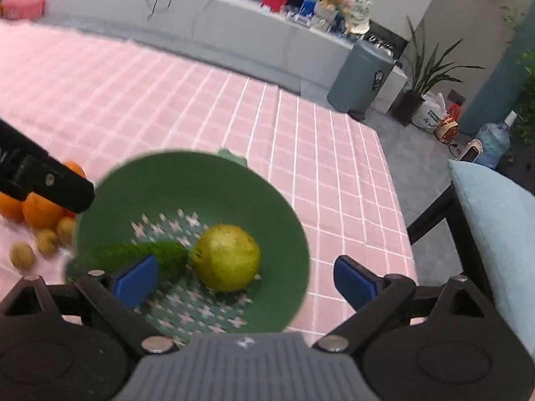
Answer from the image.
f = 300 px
<question>To get the oranges sliding toward the colander, which side of it do I hit, left or right, camera view?</question>
<answer>left</answer>
<question>To slide the pear horizontally in the image until it touches the oranges, which way does the pear move, right or left?</question>
<answer>left</answer>
